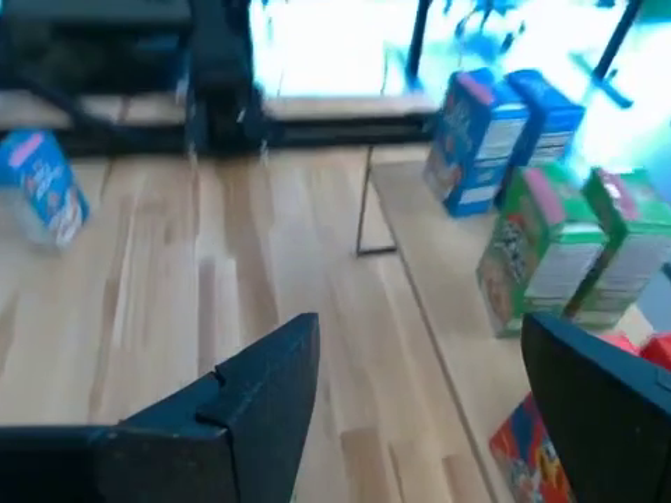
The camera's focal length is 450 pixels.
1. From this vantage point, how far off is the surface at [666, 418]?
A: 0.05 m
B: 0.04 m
A
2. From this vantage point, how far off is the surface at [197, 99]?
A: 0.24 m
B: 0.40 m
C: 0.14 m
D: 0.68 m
D
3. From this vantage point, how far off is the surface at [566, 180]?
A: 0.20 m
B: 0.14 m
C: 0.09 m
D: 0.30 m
D
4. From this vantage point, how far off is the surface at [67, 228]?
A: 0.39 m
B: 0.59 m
B
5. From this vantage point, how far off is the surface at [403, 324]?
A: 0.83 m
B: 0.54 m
B
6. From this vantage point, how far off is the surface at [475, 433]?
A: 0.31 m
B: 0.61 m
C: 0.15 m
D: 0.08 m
A
